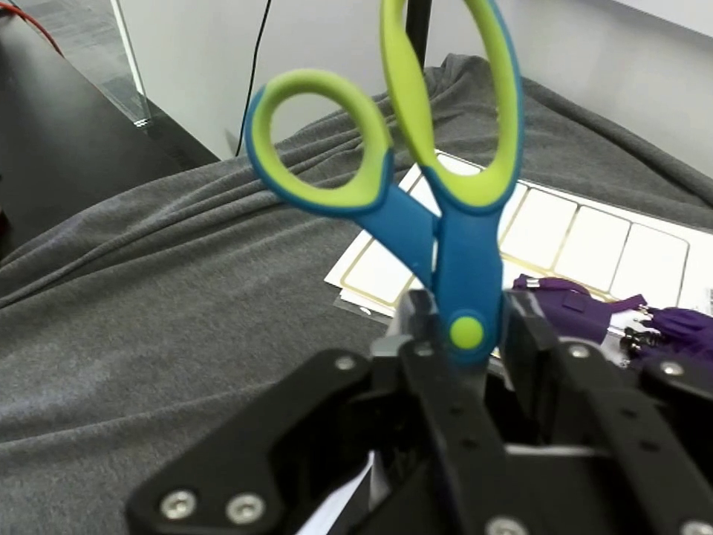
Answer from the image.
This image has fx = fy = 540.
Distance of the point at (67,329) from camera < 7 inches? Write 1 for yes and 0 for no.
0
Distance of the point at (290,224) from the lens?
50.9 centimeters or so.
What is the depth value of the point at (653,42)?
Depth: 56.4 centimeters.
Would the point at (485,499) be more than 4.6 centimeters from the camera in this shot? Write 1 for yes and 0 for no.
1
